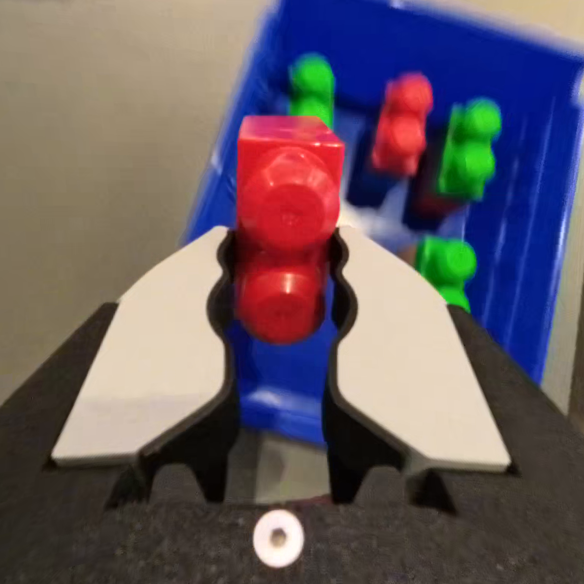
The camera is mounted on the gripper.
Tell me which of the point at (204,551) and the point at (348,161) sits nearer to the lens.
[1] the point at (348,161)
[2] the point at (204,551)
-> [2] the point at (204,551)
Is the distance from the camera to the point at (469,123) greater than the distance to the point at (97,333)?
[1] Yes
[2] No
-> [1] Yes
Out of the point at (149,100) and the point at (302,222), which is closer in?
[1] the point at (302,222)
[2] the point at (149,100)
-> [1] the point at (302,222)
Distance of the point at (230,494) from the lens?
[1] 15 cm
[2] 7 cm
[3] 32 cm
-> [3] 32 cm
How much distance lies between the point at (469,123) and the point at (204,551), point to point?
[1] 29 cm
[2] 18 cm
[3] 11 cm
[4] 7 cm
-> [1] 29 cm
